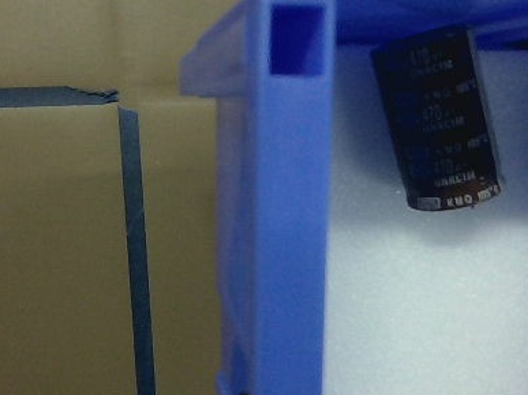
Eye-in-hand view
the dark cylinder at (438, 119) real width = 3.3 centimetres
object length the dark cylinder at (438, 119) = 6.2 centimetres
